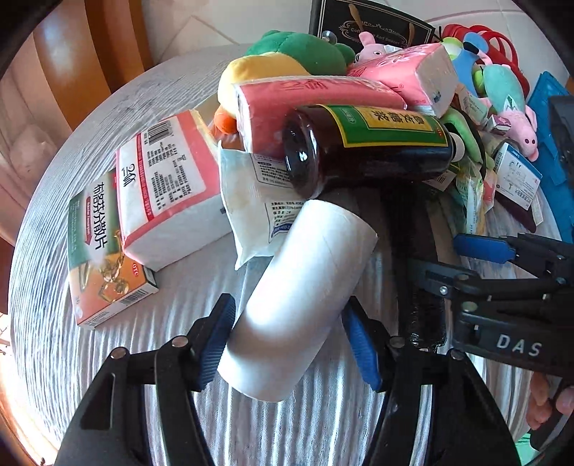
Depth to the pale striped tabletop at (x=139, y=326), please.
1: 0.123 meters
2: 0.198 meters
1
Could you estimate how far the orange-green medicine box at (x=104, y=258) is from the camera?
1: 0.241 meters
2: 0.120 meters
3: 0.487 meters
2
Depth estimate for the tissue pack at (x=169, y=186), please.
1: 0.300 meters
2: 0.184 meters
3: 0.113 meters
3
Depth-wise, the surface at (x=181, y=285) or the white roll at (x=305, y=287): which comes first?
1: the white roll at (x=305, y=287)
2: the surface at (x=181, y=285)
1
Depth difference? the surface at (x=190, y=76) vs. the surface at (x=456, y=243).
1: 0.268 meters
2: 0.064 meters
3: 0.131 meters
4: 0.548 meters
3
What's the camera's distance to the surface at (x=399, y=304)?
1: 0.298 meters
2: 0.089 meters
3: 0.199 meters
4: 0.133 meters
4
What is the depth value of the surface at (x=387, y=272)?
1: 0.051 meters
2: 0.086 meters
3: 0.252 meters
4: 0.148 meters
4
